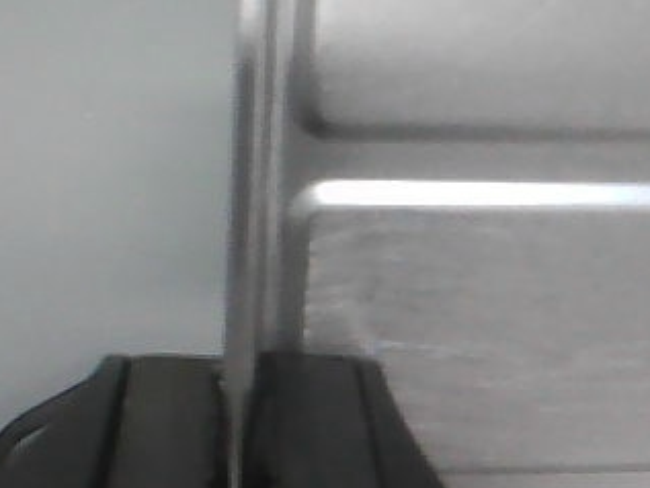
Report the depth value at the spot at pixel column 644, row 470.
Its depth is about 14.9 cm.
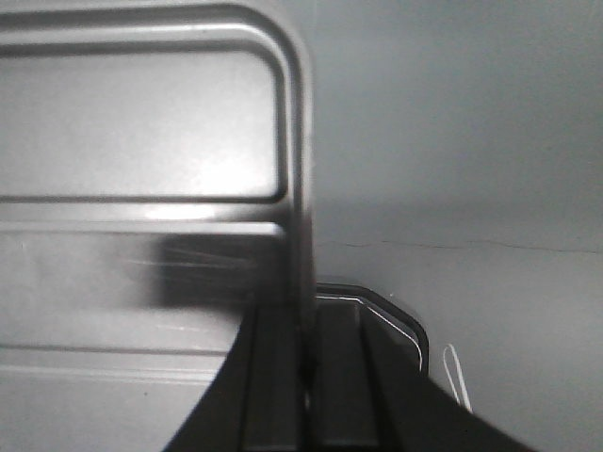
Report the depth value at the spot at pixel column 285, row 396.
Its depth is about 7.9 cm.
